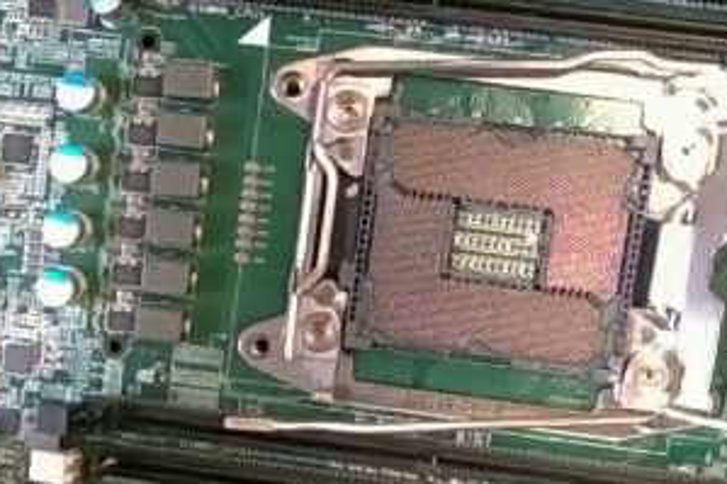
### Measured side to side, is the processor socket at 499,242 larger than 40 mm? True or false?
true

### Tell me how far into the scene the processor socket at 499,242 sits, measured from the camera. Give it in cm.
20 cm

